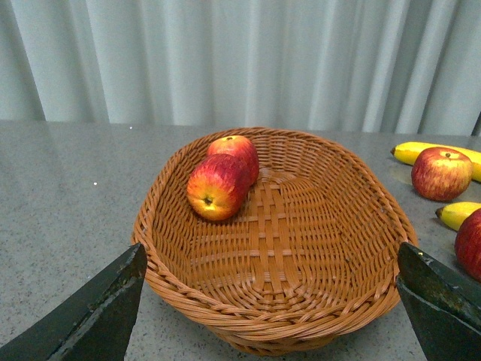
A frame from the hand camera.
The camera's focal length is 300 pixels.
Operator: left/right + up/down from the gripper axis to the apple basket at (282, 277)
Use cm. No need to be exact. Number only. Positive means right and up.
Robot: 3, -14
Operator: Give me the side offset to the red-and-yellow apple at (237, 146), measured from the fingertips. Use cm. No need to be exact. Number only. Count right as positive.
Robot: -1
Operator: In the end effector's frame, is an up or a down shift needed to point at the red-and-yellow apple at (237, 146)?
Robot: down
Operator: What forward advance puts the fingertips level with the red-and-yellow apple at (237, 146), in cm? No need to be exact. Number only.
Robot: 26
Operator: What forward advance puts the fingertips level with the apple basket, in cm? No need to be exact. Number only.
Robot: 11
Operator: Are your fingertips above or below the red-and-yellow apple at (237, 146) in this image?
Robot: below
